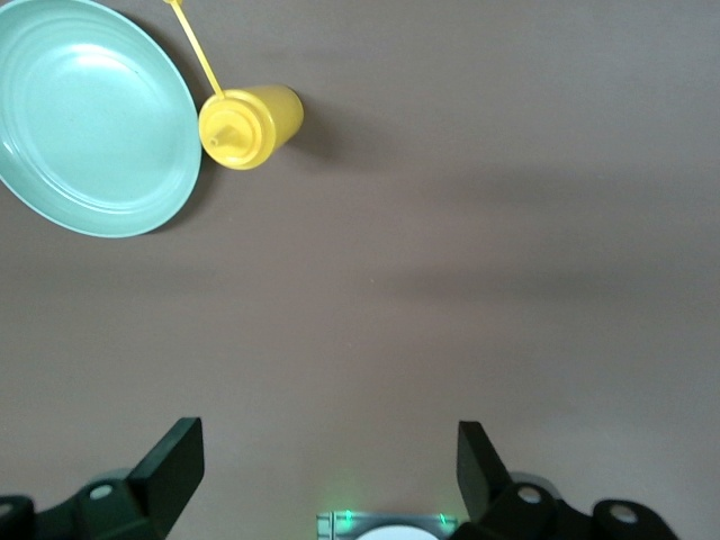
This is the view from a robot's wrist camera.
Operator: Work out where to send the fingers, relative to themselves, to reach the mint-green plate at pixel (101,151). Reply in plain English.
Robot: I'd say 23.0 centimetres to the left, 14.3 centimetres up and 25.8 centimetres forward.
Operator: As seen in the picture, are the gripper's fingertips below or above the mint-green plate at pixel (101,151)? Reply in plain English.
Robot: The gripper's fingertips appear below the mint-green plate at pixel (101,151) in the picture.
